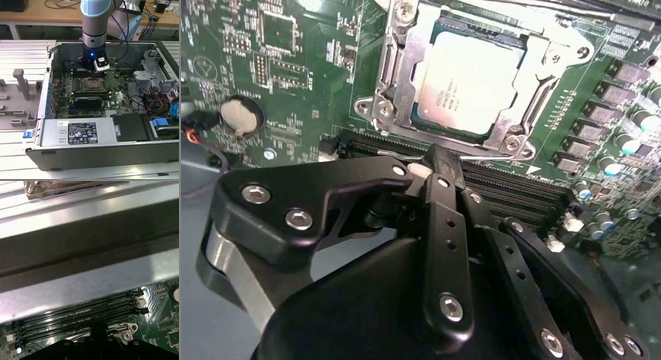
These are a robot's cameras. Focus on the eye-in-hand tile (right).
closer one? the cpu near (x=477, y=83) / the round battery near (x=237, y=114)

the cpu

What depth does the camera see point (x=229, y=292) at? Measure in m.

0.075 m

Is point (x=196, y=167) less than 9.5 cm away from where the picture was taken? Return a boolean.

false

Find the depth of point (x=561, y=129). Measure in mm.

159 mm

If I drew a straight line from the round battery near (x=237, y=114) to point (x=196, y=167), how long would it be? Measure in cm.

5.4 cm

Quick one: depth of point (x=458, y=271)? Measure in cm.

7.4 cm

